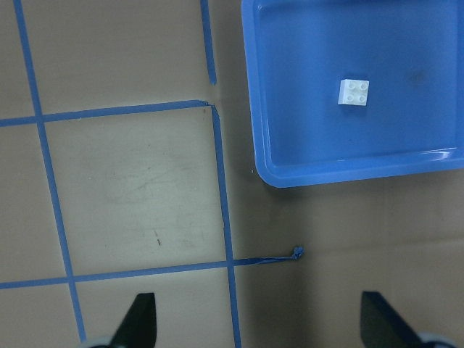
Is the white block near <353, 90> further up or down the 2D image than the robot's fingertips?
Up.

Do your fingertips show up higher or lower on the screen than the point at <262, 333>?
Higher.

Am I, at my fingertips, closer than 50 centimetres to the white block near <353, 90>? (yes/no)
Yes.

